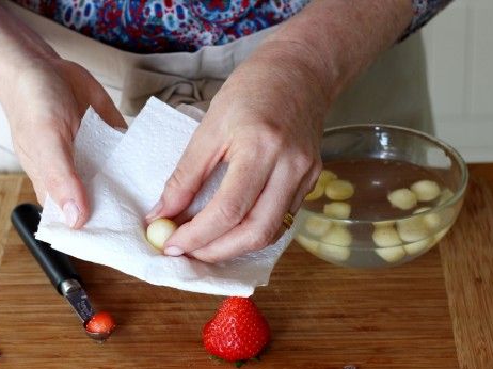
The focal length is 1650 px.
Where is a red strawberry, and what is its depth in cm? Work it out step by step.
Position in the image: (236, 331)
Endpoints: (207, 350), (261, 314)
Span in pixels = √((261 - 207)² + (350 - 314)²) = 65 px
Actual span ≈ 3.9 cm
Depth = focal length · actual span / span in pixels = 1650 · 3.9 / 65 = 99.0 cm
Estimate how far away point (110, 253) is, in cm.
96.5
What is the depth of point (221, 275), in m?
0.979
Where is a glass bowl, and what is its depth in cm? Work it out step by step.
Position in the image: (380, 195)
Endpoints: (295, 238), (461, 157)
Span in pixels = √((461 - 295)² + (238 - 157)²) = 185 px
Actual span ≈ 12.4 cm
Depth = focal length · actual span / span in pixels = 1650 · 12.4 / 185 = 110.6 cm
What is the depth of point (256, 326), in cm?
99.9
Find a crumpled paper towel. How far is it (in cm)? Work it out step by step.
Position in the image: (134, 196)
Endpoints: (75, 141), (250, 294)
Span in pixels = √((250 - 75)² + (294 - 141)²) = 232 px
Actual span ≈ 14.1 cm
Depth = focal length · actual span / span in pixels = 1650 · 14.1 / 232 = 100.3 cm
